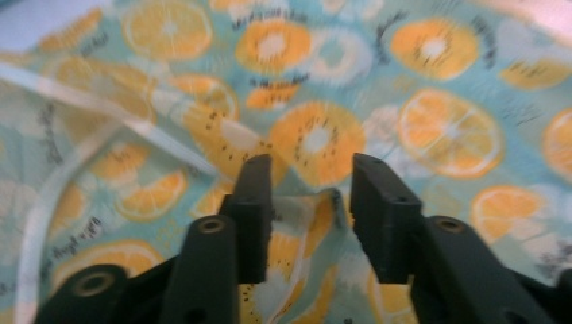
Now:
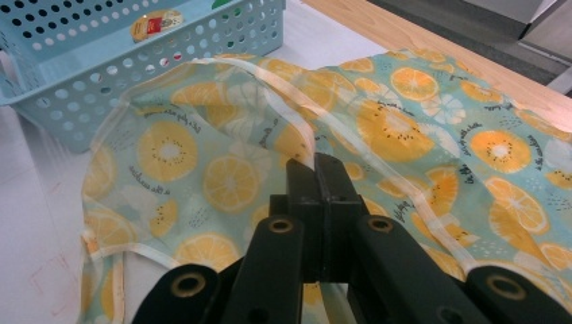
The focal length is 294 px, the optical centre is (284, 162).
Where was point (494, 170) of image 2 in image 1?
[424, 80]
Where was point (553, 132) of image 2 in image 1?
[506, 10]
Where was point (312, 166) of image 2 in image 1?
moved
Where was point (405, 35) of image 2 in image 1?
out of view
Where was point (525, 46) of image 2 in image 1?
out of view
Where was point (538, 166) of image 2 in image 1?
[488, 63]
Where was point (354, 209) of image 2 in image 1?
on the gripper
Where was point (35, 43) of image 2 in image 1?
out of view
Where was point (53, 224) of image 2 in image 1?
out of view
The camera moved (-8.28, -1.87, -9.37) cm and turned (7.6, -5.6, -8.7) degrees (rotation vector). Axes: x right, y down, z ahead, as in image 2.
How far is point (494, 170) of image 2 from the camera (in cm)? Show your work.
In image 1: (424, 80)
Lens distortion: small
Corrected for the turn = (424, 80) rotated by (-7.6, 5.6, 8.7) degrees = (466, 142)
Parallax in x = 466 - 494 = -28 px
Pixels from centre = 466 - 284 = 182 px
Depth = (focal length · move right - pixels from centre · move ahead) / parallax = (294 · (-8.28) - 182 · (-9.37)) / (-28) = (-2434.32 - (-1705.34)) / (-28) = -728.98 / (-28) = 26.0 cm
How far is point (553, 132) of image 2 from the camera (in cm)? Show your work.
In image 1: (506, 10)
Lens distortion: small
Corrected for the turn = (506, 10) rotated by (-7.6, 5.6, 8.7) degrees = (560, 84)
Parallax in y = 84 - 132 = -48 px
Pixels from centre = 84 - 162 = -78 px
Depth = (focal length · move down - pixels from centre · move ahead) / parallax = (294 · (-1.87) - (-78) · (-9.37)) / (-48) = (-549.78 - 730.86) / (-48) = -1280.64 / (-48) = 26.7 cm
